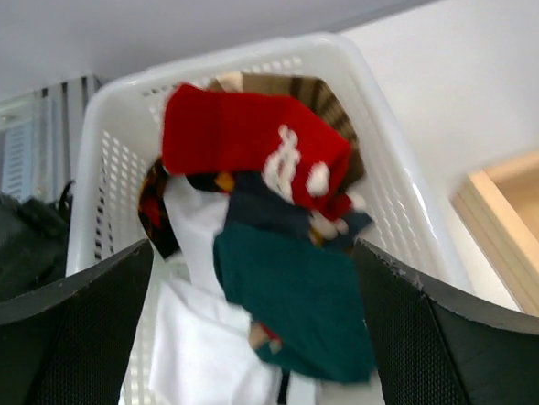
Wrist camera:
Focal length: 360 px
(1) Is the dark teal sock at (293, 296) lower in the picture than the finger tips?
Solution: Yes
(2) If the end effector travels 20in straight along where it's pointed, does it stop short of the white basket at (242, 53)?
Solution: No
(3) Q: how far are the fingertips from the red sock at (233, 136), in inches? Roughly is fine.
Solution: 8in
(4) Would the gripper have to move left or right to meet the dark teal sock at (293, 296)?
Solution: Right
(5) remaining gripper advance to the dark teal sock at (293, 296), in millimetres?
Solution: 35mm
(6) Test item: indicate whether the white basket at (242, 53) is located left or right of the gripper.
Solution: Left
